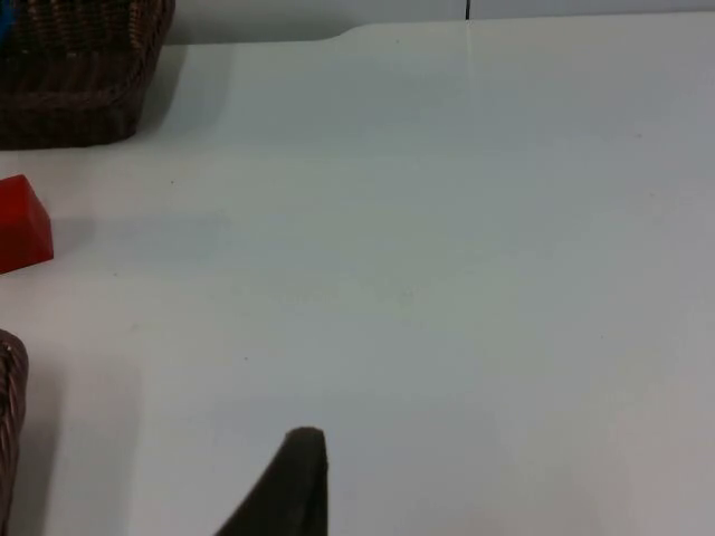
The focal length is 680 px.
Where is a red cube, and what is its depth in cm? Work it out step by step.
Pixel: (24, 222)
Opposite edges: (26, 178), (26, 266)
Span in pixels = 266 - 178 = 88 px
Actual span ≈ 6.7 cm
Distance = focal length × actual span / span in pixels = 680 × 6.7 / 88 = 51.8 cm
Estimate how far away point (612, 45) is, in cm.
68.4
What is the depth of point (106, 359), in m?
0.47
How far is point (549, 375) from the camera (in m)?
0.45
